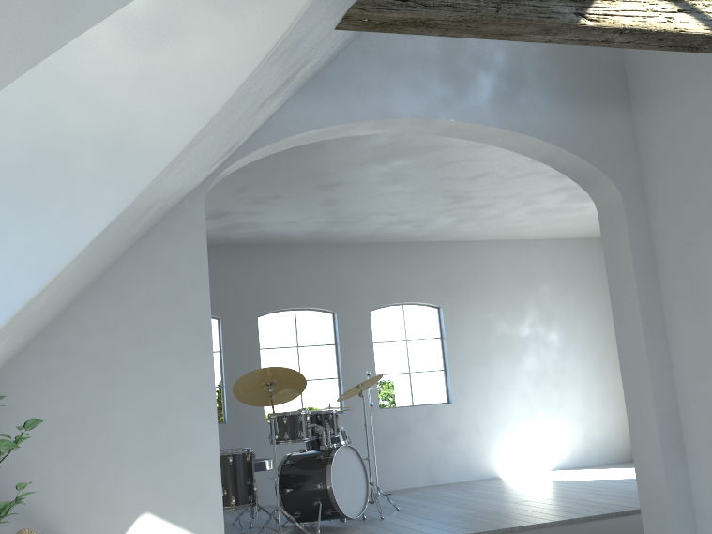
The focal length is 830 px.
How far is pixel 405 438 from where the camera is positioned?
988 centimetres

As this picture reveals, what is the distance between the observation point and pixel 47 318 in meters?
3.60

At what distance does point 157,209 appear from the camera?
360 centimetres

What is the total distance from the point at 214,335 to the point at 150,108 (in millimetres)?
6932

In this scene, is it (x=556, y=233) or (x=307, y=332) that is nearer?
(x=307, y=332)

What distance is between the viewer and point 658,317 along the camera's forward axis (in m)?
5.08

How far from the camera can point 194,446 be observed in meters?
4.01

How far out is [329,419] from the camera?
7.55 m

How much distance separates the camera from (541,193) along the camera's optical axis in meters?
8.42

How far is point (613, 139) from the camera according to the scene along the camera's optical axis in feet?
17.1

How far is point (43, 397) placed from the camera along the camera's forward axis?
382 centimetres

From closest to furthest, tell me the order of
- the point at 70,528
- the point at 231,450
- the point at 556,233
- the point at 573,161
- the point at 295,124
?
the point at 70,528, the point at 295,124, the point at 573,161, the point at 231,450, the point at 556,233

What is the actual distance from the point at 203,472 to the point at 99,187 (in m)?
1.77

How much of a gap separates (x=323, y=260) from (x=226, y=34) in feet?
24.4

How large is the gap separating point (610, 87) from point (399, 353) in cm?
545

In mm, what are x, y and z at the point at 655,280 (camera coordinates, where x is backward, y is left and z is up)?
(-5118, -1811, -79)

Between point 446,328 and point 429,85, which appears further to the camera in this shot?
point 446,328

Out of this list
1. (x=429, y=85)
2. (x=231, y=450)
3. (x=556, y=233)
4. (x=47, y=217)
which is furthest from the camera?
(x=556, y=233)

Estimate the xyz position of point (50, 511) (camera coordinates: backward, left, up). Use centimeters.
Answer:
(-374, 139, -111)

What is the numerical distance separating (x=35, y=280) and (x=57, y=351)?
121cm

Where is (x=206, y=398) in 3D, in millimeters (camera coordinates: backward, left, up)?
(-4075, 735, -646)

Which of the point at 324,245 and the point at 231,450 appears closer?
the point at 231,450

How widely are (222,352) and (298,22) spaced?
280 inches
